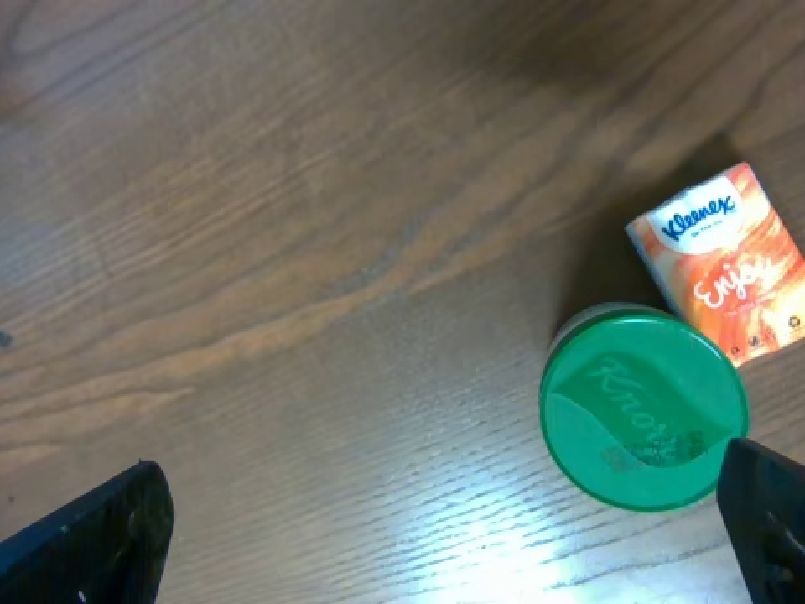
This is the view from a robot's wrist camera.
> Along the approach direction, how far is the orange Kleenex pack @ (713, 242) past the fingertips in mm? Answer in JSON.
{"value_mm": 136}
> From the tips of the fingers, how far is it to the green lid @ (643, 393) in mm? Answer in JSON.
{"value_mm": 103}
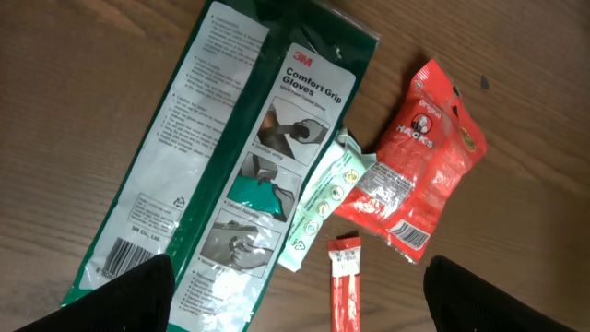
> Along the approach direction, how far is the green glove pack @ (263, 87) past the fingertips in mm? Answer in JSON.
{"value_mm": 164}
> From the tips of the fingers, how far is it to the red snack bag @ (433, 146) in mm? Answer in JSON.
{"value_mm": 213}
